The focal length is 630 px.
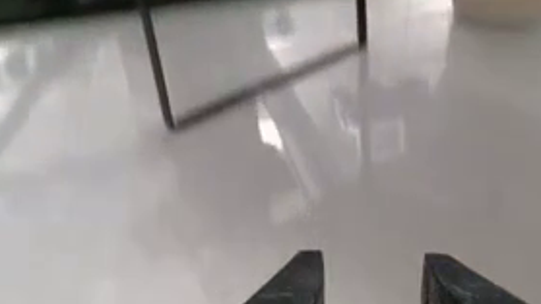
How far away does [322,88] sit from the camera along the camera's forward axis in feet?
1.633

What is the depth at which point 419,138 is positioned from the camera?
41.6 cm

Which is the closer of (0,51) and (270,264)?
(270,264)

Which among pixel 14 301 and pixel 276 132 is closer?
pixel 14 301

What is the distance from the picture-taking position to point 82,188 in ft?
1.316

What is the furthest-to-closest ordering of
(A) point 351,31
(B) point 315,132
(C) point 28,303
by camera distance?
(A) point 351,31 > (B) point 315,132 > (C) point 28,303

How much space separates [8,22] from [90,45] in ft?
0.490

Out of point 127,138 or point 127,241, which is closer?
point 127,241

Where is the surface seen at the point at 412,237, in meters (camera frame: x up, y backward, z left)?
(-0.045, -0.329, -0.075)

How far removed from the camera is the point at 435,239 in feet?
1.066

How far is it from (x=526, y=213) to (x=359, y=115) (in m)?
0.153

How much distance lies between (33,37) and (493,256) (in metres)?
0.532

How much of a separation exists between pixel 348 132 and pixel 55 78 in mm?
278

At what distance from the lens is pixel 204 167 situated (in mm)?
409

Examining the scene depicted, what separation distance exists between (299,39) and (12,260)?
1.114 ft

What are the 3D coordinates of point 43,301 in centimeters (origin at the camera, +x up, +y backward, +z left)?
(-7.4, -31.4, 11.1)

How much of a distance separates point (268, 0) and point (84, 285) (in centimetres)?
46.0

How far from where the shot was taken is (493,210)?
13.44 inches

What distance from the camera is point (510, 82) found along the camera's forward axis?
0.475 meters

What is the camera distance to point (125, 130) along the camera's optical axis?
0.465 meters

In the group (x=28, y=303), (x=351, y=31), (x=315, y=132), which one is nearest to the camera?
(x=28, y=303)

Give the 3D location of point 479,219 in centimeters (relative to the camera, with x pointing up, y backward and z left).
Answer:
(-3.7, -33.6, -11.5)

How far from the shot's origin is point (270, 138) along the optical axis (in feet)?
1.424
